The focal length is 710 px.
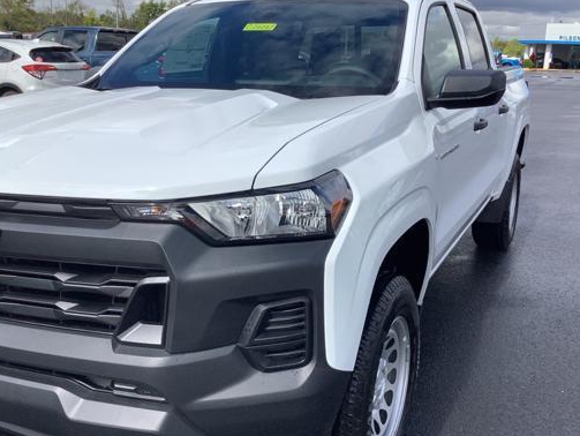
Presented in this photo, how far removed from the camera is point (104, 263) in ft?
6.60

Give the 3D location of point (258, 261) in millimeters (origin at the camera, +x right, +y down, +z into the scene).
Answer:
(-87, 122, 1994)

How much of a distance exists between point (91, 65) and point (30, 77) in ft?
8.84

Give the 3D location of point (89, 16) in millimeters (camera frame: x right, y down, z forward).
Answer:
(-20587, -20632, 73416)

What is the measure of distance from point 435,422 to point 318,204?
165cm

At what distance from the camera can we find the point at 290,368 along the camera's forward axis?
80.0 inches

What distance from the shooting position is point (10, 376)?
2137mm

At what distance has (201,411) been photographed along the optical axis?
6.47 ft

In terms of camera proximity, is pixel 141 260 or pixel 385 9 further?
pixel 385 9

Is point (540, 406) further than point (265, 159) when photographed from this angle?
Yes

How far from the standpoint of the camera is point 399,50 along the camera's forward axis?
3334 millimetres

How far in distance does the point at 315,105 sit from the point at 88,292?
1286 millimetres

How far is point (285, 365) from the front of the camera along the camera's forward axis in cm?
203

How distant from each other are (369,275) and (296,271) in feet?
1.14

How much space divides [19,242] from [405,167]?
1.42m

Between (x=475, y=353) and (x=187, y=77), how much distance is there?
87.6 inches

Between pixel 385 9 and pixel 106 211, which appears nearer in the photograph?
pixel 106 211

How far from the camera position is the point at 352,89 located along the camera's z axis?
3.25 m

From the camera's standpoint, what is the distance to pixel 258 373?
2.01 meters

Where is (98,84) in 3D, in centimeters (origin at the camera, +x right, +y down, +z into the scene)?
(-105, -73, 391)

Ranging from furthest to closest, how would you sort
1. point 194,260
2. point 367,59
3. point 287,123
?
1. point 367,59
2. point 287,123
3. point 194,260

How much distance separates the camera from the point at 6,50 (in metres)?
13.9

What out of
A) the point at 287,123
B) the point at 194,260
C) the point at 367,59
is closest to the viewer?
the point at 194,260
